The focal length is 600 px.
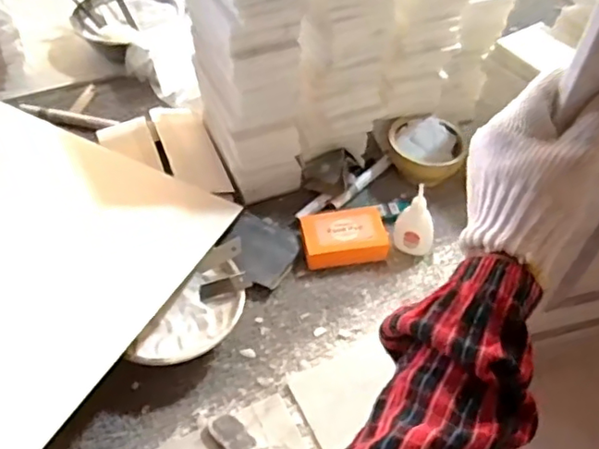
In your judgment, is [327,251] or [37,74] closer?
[327,251]

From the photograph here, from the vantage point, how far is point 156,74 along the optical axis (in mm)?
852

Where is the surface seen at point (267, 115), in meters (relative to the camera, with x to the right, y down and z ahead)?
(-0.034, -0.118, 0.671)

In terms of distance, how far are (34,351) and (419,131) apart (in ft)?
1.70

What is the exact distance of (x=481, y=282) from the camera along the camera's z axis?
0.31m

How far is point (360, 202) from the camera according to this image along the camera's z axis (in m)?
0.76

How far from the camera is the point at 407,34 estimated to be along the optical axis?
2.284ft

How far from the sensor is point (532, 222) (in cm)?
32.2

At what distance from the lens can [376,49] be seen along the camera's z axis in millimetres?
681

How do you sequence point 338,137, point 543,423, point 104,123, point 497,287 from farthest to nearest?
1. point 104,123
2. point 338,137
3. point 543,423
4. point 497,287

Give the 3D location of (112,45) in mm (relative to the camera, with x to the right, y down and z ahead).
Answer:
(-267, -254, 894)

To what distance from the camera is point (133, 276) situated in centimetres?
57.9

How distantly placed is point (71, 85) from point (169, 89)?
0.14 m

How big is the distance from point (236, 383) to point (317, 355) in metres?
0.09

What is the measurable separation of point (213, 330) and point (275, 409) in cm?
9.9

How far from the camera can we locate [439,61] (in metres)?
0.74

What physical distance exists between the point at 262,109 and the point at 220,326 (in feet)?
0.79

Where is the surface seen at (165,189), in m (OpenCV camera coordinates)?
(-0.151, -0.038, 0.694)

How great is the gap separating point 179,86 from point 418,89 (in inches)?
13.32

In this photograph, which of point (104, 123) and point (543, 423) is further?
point (104, 123)

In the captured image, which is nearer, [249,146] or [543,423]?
[543,423]

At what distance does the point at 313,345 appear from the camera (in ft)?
2.00

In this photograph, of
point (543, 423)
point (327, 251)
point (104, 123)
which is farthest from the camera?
point (104, 123)
